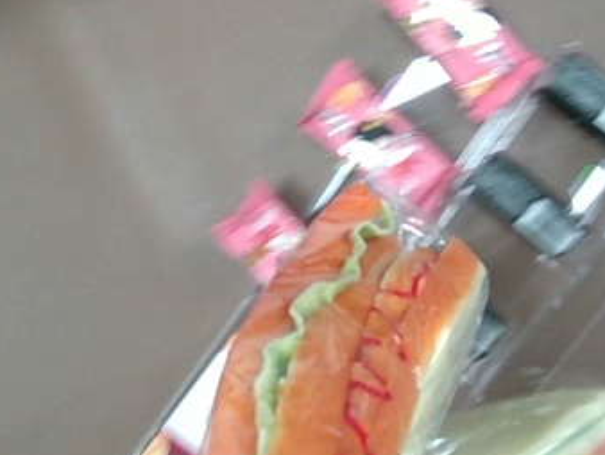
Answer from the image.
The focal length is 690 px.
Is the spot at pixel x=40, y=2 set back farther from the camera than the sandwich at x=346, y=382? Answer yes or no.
Yes.
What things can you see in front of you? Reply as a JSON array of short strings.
["wrapped hot dog in a bun", "pink shiny packets", "dark wrapped items", "pale green-white item in clear wrap", "brown surface"]
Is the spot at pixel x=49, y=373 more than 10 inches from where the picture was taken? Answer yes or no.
Yes.
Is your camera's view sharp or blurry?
It is blurry, with the packets in the background looking especially smeared.
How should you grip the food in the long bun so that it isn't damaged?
Close gently around the sides of the bun with light force, since it is soft and could be squashed.
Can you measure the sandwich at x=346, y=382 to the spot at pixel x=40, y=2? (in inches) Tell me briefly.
Estimated: 22 inches.
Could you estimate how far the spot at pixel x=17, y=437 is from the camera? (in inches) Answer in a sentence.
Its depth is about 25 inches.
